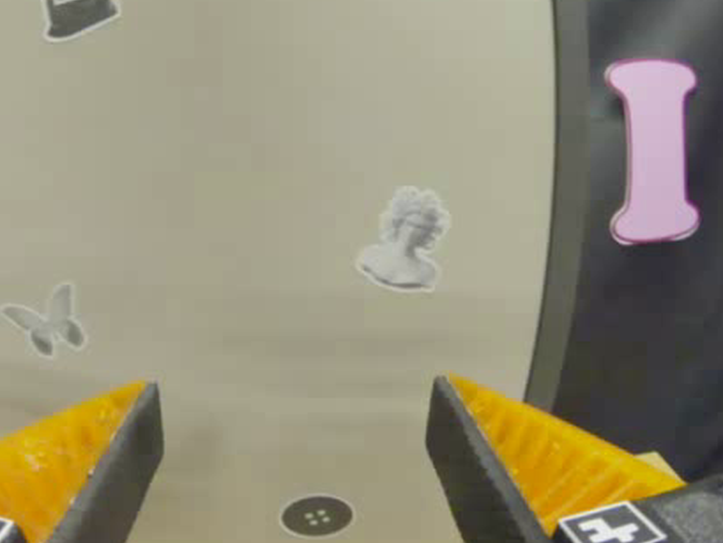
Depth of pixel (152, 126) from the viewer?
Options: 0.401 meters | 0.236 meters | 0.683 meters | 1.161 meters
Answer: 0.236 meters
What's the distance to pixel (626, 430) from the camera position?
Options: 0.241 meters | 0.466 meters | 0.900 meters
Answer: 0.900 meters
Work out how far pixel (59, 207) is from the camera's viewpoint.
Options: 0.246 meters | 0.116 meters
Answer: 0.246 meters
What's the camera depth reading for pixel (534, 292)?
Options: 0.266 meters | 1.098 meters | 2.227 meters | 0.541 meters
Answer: 0.266 meters
